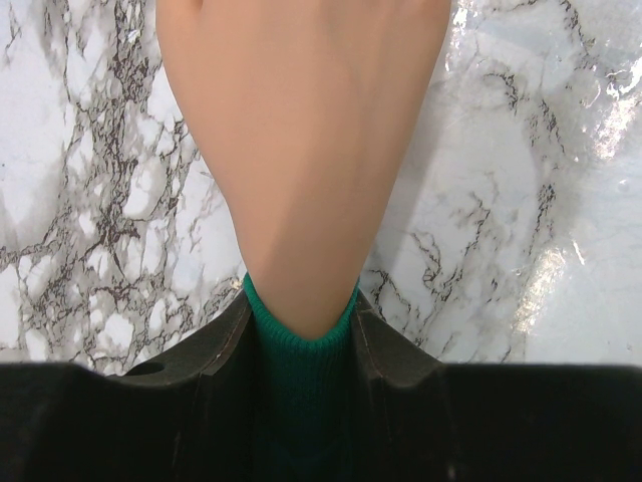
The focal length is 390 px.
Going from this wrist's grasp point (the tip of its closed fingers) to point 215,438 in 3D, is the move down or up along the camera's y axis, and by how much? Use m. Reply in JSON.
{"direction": "down", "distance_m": 0.020}

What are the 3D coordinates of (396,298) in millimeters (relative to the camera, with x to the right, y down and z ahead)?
(36, 26, 193)

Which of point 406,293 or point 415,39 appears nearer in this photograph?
point 415,39

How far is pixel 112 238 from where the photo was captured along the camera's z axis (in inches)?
9.22

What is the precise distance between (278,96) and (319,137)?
0.015m

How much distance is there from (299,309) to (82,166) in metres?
0.195

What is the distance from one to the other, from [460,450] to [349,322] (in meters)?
0.076

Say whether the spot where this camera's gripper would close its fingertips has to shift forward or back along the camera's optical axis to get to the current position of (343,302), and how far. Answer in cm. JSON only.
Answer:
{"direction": "back", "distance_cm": 3.1}

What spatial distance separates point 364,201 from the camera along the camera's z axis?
11.4 centimetres

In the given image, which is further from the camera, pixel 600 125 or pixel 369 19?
pixel 600 125

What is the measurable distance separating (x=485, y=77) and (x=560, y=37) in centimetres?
3.2

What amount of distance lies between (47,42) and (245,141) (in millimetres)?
205

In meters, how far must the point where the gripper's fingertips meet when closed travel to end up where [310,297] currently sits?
0.036

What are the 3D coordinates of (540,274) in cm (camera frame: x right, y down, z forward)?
(9.7, 1.3, 17.4)

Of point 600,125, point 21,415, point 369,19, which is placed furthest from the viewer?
point 600,125

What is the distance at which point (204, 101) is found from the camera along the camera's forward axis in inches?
4.48

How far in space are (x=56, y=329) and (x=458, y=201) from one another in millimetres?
261

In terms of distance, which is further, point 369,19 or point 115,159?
point 115,159

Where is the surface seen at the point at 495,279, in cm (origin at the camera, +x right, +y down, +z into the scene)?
(7.9, 1.6, 18.0)

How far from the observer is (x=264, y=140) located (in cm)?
10.9

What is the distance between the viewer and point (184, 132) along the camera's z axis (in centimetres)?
21.3

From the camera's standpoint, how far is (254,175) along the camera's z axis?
0.368 feet

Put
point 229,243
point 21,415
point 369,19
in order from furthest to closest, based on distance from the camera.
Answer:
point 229,243 > point 369,19 > point 21,415

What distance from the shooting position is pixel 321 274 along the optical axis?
113mm

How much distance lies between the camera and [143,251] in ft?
0.752

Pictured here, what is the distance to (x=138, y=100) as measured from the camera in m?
0.218

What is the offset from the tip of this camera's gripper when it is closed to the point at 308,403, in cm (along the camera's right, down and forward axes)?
(0.2, 2.7, -3.6)
